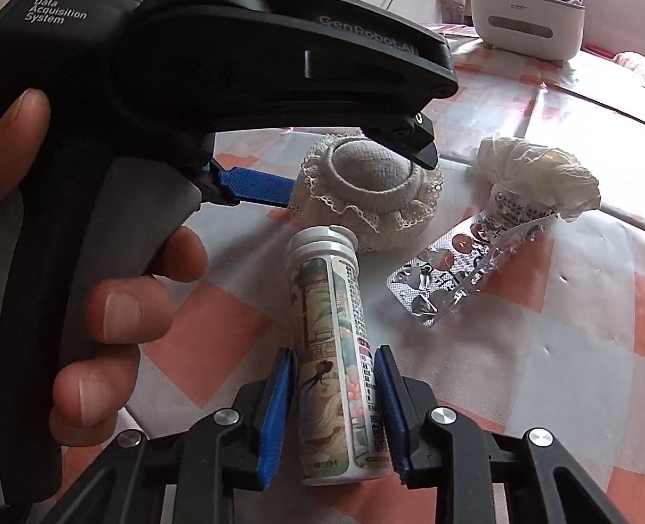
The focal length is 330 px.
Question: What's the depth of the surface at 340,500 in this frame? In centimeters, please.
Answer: I'd say 9.5 cm.

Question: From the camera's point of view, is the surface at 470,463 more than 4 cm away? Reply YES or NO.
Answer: YES

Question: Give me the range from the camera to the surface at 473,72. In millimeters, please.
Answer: Looks like 343 mm.

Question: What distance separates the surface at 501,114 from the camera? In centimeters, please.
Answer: About 25.5 cm from the camera.

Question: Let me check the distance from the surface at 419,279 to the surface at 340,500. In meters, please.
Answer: My estimate is 0.097 m.

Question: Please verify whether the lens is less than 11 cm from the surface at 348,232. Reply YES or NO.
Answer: NO

